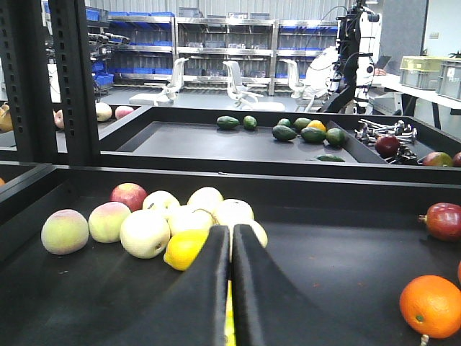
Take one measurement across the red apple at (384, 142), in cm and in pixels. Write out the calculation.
Physical size ≈ 7.8 cm
Edges: (378, 136), (395, 153)
Size in pixels = √((395 - 378)² + (153 - 136)²) = 24 px
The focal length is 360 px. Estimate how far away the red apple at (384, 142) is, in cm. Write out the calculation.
Depth = focal length × physical size / size in pixels = 360 × 7.8 / 24 = 117.0 cm
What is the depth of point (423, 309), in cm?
45.7
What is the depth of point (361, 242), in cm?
70.2
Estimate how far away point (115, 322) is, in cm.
48.8
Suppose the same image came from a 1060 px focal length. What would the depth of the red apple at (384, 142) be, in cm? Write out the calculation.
Depth = focal length × physical size / size in pixels = 1060 × 7.8 / 24 = 344.5 cm
